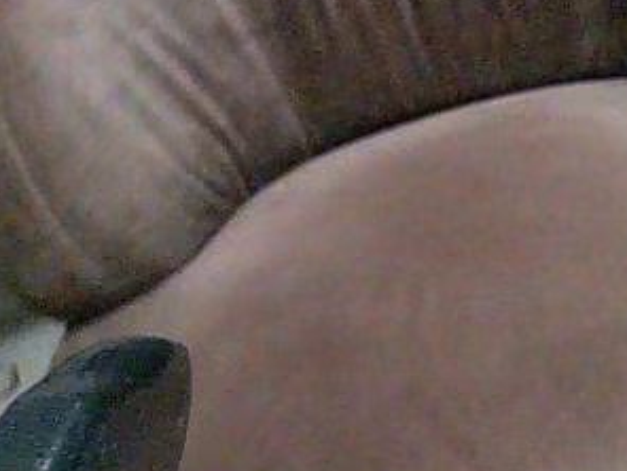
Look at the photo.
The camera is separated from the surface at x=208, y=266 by seventy-six centimetres.
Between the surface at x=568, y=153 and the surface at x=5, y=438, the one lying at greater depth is the surface at x=568, y=153.
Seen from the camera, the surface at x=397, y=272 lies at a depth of sixty-two centimetres.
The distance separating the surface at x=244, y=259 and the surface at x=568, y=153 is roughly twenty-eight centimetres.
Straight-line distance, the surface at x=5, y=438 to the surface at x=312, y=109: eighty-two centimetres.
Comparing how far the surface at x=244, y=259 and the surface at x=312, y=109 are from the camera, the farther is the surface at x=312, y=109.
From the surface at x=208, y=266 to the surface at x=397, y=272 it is twenty centimetres.
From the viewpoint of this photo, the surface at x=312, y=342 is fifty-nine centimetres away.
